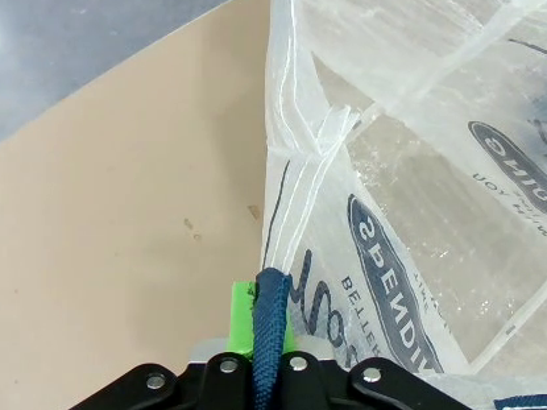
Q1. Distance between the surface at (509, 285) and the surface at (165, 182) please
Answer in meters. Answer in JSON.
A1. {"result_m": 0.309}

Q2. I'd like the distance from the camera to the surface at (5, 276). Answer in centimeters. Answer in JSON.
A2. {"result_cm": 41.7}

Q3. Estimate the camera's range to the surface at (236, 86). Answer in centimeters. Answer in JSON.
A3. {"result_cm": 41.3}

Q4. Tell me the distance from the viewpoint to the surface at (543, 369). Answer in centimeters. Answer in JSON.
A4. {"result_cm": 34.9}

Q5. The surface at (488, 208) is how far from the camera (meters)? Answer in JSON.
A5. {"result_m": 0.376}

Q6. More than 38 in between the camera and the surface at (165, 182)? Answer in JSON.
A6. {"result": false}

